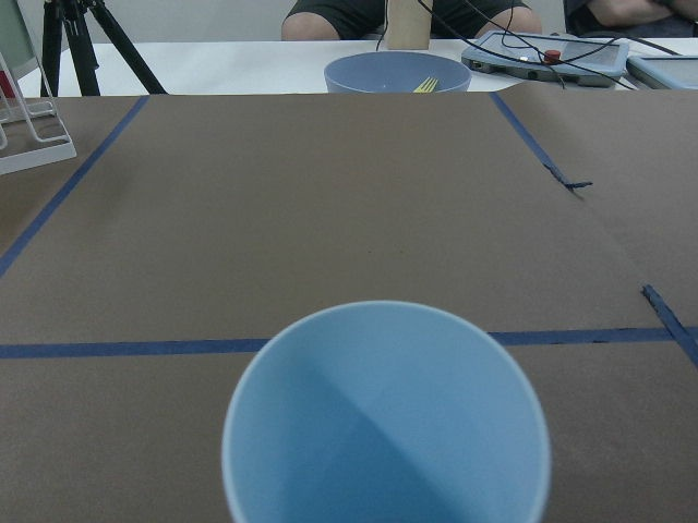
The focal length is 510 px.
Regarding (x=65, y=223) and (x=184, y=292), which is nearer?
(x=184, y=292)

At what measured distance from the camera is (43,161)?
441 mm

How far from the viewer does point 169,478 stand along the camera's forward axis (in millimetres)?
212

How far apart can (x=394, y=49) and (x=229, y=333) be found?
39.08 inches

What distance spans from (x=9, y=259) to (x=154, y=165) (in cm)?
14.8

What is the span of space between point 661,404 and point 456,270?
0.131 m

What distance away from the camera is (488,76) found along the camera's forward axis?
3.145ft

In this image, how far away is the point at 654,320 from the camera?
287 millimetres

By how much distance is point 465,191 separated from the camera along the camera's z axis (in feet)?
1.330

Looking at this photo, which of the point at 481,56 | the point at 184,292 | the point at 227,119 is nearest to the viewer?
the point at 184,292

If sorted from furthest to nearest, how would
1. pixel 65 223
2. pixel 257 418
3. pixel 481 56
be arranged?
pixel 481 56
pixel 65 223
pixel 257 418

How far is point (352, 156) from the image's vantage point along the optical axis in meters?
0.456

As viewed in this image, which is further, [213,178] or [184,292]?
[213,178]

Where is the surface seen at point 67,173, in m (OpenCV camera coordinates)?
(-0.240, -0.077, 0.430)

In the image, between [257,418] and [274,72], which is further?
[274,72]

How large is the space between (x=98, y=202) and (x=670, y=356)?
0.396 metres

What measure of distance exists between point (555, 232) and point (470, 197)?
71mm

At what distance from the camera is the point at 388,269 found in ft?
1.064

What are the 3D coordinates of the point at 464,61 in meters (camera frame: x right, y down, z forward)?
(0.226, -0.401, 1.001)

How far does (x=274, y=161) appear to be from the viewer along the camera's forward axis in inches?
17.66

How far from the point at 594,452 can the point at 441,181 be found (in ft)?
0.824

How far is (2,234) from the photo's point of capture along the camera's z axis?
0.357m

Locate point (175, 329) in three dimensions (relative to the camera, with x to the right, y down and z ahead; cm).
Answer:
(-9.7, 3.6, 28.2)
